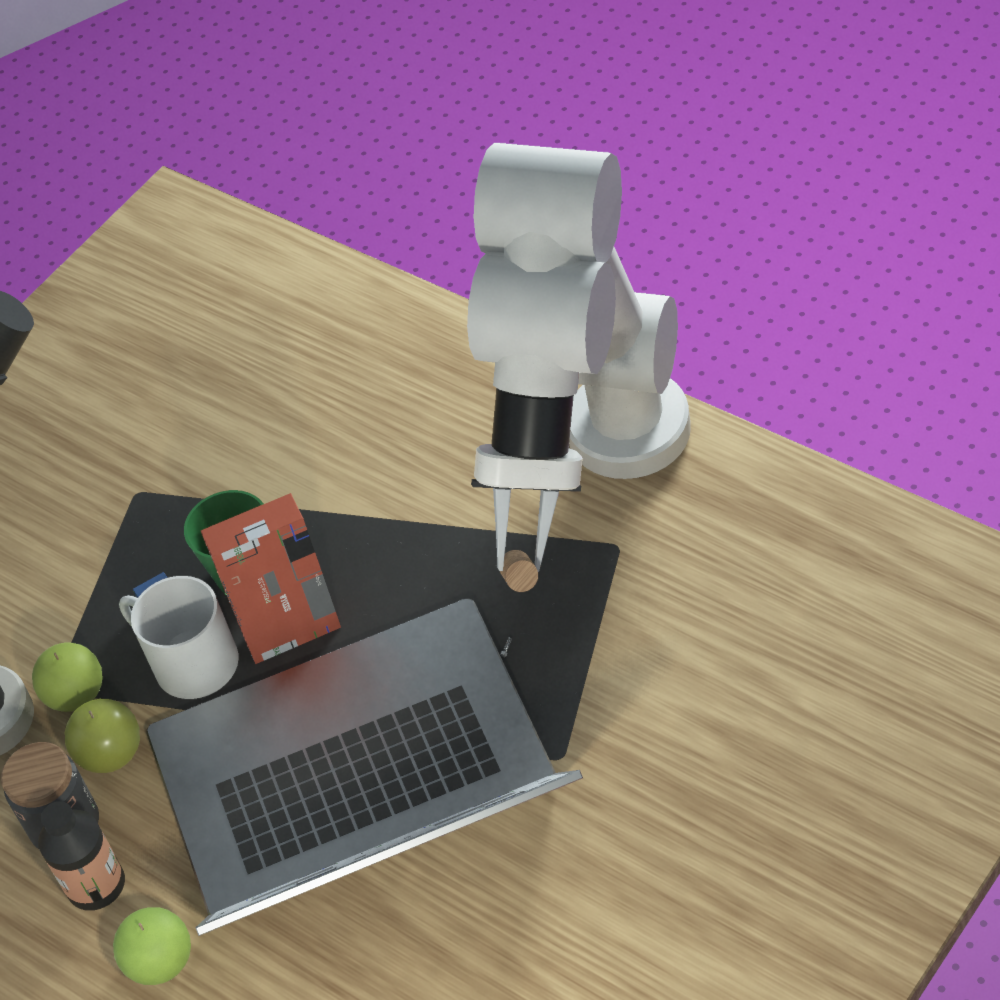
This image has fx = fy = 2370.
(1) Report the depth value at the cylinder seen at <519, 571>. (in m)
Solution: 2.19
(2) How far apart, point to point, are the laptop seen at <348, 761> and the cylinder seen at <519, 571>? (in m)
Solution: 0.29
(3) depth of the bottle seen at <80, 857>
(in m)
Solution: 2.22
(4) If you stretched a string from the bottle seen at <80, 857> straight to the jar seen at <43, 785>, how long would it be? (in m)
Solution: 0.09
